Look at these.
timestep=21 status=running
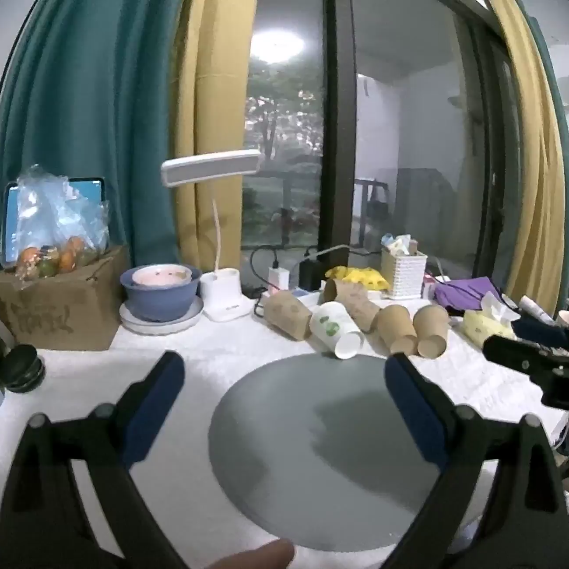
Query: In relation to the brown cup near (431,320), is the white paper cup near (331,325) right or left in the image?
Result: left
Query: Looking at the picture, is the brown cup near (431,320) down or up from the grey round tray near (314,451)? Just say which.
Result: up
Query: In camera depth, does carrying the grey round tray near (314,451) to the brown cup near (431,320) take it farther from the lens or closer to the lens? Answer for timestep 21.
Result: farther
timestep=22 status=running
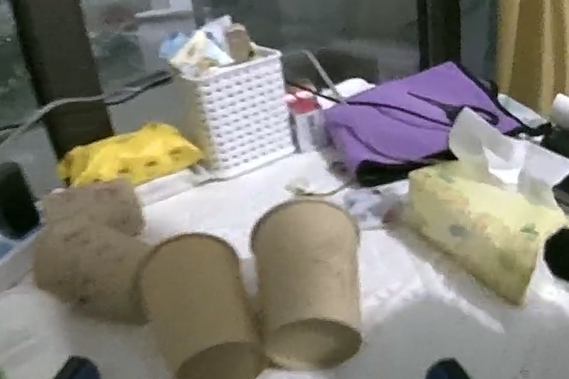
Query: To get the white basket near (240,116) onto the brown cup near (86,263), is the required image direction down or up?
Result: down
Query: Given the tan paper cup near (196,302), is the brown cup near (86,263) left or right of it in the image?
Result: left
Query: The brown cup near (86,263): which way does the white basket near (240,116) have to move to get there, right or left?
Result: left
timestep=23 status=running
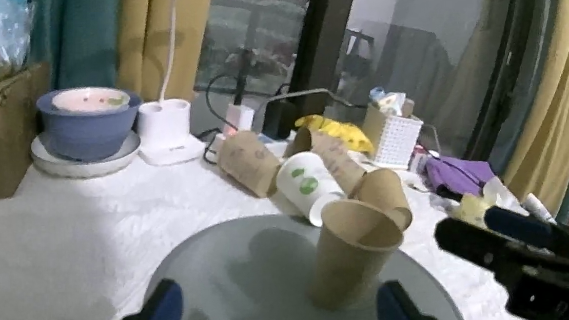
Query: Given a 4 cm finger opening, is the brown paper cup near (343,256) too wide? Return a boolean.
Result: true
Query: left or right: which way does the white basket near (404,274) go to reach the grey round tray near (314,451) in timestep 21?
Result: left
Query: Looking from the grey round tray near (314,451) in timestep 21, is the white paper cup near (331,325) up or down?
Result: up
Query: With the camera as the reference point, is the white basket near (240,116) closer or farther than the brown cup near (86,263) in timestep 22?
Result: farther
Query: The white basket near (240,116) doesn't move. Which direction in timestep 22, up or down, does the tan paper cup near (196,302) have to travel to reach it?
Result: up
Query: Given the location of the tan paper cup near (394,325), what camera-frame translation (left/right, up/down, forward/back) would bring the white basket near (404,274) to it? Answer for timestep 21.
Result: 11.7 cm to the left, 9.3 cm down and 20.2 cm back
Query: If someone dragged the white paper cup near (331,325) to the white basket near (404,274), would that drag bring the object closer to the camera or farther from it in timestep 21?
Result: farther
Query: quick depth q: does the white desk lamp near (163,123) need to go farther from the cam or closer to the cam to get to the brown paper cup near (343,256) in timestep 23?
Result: closer
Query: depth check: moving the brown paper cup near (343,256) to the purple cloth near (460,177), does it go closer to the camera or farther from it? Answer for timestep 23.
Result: farther
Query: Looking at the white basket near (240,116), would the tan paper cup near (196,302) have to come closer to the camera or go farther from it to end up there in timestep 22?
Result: farther
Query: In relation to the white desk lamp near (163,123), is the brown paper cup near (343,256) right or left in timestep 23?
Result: right
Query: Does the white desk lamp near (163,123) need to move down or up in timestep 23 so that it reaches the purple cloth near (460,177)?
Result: down
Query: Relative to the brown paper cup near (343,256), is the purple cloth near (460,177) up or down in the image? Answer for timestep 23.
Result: up
